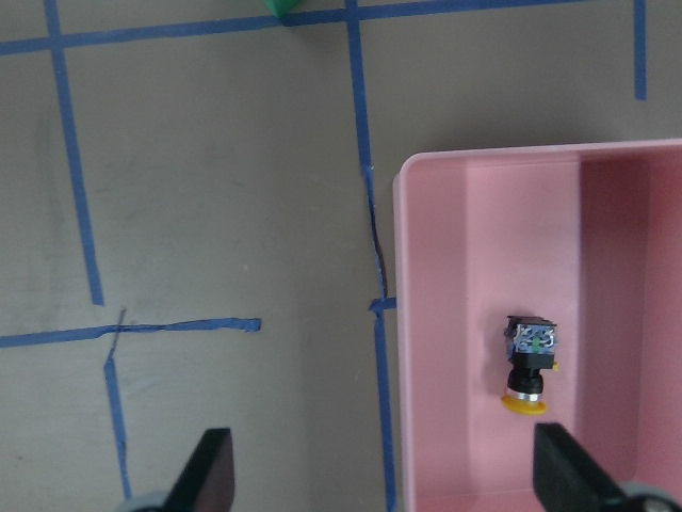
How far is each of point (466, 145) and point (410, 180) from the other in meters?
0.05

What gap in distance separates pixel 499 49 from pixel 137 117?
0.30 metres

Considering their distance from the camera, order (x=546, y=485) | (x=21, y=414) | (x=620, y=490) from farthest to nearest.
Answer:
(x=21, y=414)
(x=546, y=485)
(x=620, y=490)

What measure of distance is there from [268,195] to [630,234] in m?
0.31

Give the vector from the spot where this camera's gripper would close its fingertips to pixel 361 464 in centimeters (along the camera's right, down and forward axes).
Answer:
(0.5, 12.9, 28.6)

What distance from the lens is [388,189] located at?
412 millimetres

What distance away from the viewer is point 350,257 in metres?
0.42

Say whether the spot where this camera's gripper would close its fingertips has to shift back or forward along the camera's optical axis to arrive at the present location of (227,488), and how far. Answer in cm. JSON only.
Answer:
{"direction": "back", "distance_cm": 2.0}

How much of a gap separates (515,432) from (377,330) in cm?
15.7

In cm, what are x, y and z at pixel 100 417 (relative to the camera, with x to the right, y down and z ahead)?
(-21.3, 14.1, 43.5)

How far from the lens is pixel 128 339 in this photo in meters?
0.42

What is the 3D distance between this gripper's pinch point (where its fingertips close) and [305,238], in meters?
0.27

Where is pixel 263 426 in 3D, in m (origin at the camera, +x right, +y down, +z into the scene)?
(-0.070, 0.150, 0.440)

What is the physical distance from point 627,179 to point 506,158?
131 millimetres

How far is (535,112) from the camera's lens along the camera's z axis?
407 mm

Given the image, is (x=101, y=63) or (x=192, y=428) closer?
(x=101, y=63)

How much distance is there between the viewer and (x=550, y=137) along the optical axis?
1.344ft

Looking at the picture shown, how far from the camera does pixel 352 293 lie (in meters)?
0.42

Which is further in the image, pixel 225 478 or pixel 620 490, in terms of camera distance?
pixel 225 478

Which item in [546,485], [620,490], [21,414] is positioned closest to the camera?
[620,490]

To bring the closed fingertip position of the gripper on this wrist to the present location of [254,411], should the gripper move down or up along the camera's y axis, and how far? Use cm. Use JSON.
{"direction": "down", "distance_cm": 7.8}

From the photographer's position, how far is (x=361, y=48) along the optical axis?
396 millimetres

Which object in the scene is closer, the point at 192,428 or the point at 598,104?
the point at 598,104

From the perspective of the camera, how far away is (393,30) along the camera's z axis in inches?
15.53

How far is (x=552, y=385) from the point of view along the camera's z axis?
44.0 cm

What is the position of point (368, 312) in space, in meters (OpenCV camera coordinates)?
(0.022, 0.047, 0.427)

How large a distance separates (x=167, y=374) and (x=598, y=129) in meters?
0.42
